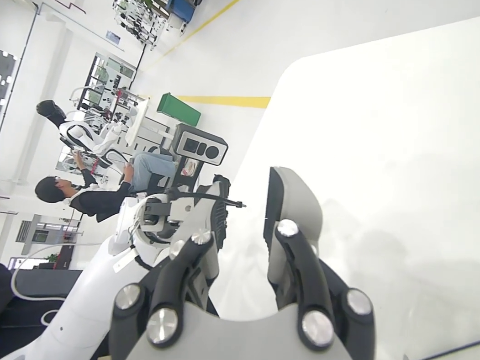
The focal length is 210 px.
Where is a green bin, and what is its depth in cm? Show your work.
Pixel: (170, 106)
Opposite edges: (160, 101), (199, 117)
Size in the image = √((199 − 160)² + (117 − 101)²) = 42 px
Actual size ≈ 47.7 cm
Depth = focal length × actual size ÷ size in the image = 210 × 47.7 ÷ 42 = 238.5 cm
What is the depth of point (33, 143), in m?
4.76
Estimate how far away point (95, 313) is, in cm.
28.2
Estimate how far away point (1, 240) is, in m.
4.62
